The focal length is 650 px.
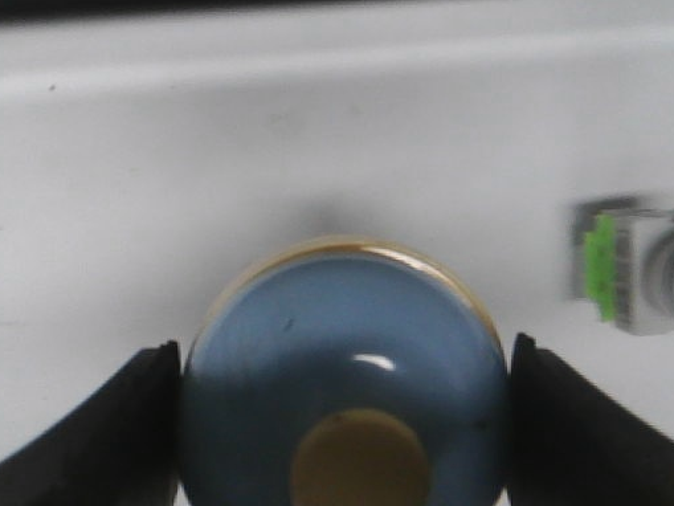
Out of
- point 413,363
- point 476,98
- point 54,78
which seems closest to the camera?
point 413,363

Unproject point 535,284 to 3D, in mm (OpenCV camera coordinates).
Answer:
(75, 12, 246)

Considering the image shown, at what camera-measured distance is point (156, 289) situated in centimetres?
22.5

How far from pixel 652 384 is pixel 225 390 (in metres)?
0.21

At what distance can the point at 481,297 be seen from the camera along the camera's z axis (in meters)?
0.24

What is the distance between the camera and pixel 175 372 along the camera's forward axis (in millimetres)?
115

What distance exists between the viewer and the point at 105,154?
8.58 inches

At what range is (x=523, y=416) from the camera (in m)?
0.11

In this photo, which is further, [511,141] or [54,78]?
[511,141]

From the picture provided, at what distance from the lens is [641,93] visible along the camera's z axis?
243 mm

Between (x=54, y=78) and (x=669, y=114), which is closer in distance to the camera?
(x=54, y=78)

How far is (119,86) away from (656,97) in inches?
7.63

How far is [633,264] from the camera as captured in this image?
0.655 feet

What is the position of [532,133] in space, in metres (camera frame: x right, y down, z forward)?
(0.073, -0.044, 0.240)

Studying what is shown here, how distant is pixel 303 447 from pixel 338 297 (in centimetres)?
2.2

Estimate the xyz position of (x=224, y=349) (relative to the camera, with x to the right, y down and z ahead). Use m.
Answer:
(-0.017, 0.015, 0.101)

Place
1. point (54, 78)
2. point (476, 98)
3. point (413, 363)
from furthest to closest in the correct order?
point (476, 98), point (54, 78), point (413, 363)

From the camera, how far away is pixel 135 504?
9.6 centimetres

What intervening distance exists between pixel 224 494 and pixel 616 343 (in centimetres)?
19.8

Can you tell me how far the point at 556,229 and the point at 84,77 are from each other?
17.5 cm

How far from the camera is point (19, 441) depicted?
222mm

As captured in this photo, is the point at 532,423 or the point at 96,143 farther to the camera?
the point at 96,143
